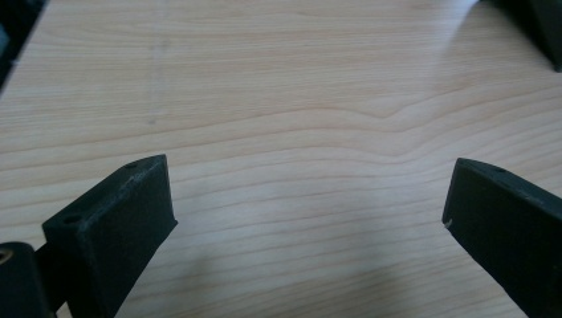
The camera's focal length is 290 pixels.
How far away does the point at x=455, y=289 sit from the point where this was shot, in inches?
4.3 in.
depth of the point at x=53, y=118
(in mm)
148 mm.
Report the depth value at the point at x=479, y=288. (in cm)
11.0 cm.
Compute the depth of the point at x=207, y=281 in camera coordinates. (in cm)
10.8 cm.
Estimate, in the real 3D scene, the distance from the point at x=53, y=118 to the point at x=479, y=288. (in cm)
21.0 cm.
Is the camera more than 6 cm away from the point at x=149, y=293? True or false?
True.
